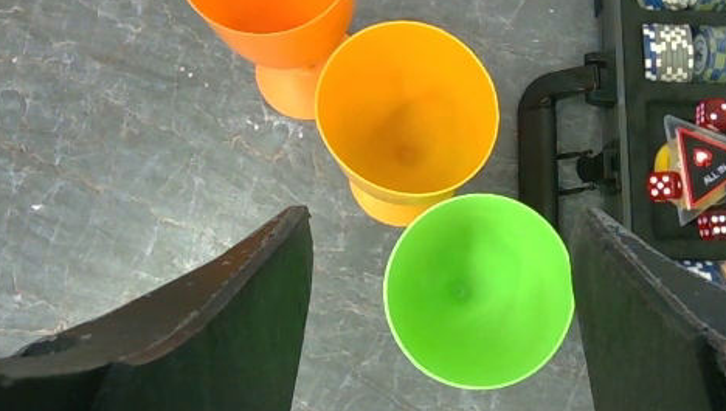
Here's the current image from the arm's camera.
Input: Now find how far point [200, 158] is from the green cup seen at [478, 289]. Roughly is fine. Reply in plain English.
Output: Best guess: 22cm.
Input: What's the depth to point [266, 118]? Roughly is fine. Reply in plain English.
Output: It's roughly 48cm from the lens.
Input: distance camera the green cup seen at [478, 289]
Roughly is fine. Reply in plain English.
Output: Roughly 35cm from the viewpoint.
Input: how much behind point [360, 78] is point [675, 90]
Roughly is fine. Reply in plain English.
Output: Roughly 7cm.
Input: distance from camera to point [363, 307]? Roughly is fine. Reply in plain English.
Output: Maybe 45cm.
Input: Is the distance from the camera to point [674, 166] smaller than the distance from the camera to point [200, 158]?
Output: Yes.
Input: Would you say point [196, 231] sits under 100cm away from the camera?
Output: Yes.
